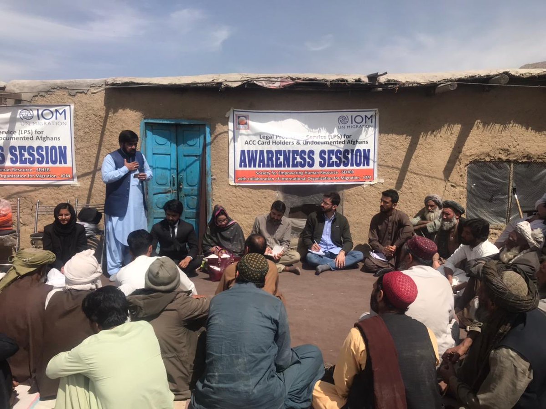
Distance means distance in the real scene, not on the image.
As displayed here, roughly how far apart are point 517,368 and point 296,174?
15.7 ft

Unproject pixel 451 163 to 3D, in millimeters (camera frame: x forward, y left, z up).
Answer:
(6475, -2679, 613)

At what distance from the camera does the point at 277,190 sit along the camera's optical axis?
21.5 ft

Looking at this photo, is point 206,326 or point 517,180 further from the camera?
point 517,180

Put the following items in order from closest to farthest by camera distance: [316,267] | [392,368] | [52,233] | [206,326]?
1. [392,368]
2. [206,326]
3. [52,233]
4. [316,267]

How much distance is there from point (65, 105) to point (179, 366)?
4.73 meters

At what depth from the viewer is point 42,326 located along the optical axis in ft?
9.49

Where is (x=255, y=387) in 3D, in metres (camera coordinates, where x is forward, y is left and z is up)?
(2.25, 0.09, -0.96)

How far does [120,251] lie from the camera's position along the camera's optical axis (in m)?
5.57

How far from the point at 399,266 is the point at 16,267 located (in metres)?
2.96

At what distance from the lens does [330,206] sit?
619 centimetres

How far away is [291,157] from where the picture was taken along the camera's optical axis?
650 centimetres

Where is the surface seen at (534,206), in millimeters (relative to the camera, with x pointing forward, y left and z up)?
(6728, -4079, -25)

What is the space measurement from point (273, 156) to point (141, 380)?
4.68m

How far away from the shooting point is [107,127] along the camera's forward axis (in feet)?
20.2

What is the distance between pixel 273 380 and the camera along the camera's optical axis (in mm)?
2371

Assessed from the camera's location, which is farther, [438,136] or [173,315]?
[438,136]

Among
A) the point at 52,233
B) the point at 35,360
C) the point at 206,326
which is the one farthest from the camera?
the point at 52,233

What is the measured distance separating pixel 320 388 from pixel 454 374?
2.52ft

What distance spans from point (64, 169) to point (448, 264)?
527 cm

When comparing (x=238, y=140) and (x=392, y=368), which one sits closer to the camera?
(x=392, y=368)

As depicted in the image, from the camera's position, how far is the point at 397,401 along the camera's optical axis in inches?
79.8

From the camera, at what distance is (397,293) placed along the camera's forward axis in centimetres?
222
